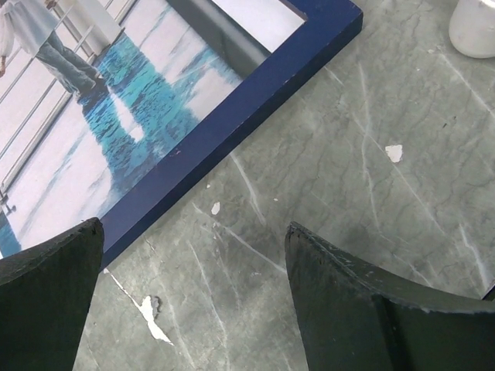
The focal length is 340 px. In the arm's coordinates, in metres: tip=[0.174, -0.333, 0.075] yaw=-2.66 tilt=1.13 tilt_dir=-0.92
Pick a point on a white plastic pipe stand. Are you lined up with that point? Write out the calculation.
White plastic pipe stand: at (491, 23)
Spot straight below the gripper: (231, 236)
Gap right in the image ≈ 0.130 m
Gap up in the image ≈ 0.087 m
Image right, in the arm's axes = (cos(yaw), sin(yaw)) = (cos(-2.66), sin(-2.66)) = (-0.886, -0.463)
Image up, in the arm's axes = (-sin(yaw), cos(yaw)) = (0.463, -0.886)
Move = gap right · image right + gap up · image up = 0.130 · (-0.886, -0.463) + 0.087 · (0.463, -0.886) = (-0.075, -0.137) m
New position = tip + move = (0.174, -0.333) + (-0.075, -0.137) = (0.099, -0.470) m
Distance to move = √((-0.075)² + (-0.137)²) = 0.156 m
Lined up (within 0.02 m)? 0.156 ≥ 0.02, so no
